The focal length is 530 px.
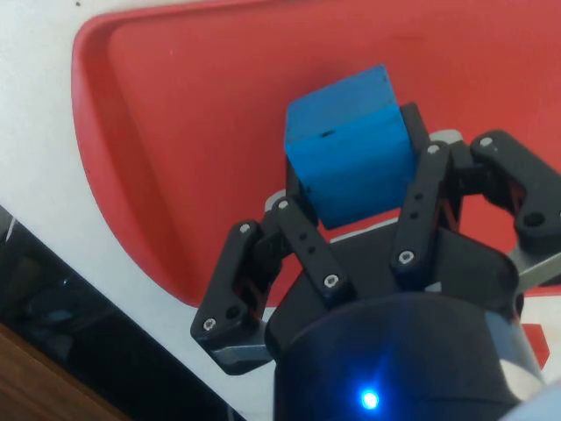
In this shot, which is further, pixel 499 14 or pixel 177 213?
pixel 177 213

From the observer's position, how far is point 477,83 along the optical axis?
31.4 centimetres

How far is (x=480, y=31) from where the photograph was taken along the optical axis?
0.961ft

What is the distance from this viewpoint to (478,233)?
393 millimetres

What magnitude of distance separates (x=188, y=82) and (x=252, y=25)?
0.054 metres

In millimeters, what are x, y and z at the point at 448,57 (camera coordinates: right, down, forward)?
(94, -92, 304)

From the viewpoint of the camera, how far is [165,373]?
165.9 centimetres

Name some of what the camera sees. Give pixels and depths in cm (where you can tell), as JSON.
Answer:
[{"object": "red tray", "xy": [158, 132], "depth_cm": 35.4}, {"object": "large blue block", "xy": [351, 145]}]

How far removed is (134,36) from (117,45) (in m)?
0.012

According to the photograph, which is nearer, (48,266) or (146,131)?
(146,131)

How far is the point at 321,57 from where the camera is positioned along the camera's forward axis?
31.0 cm

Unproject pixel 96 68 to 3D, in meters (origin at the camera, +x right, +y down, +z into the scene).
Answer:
(-0.109, -0.089, 0.316)

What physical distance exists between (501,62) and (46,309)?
68.59 inches

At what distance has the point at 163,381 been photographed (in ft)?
5.442

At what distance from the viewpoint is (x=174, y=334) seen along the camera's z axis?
0.517m

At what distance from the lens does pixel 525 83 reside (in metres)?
0.311

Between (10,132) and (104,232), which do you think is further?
(104,232)

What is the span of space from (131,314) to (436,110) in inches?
13.01
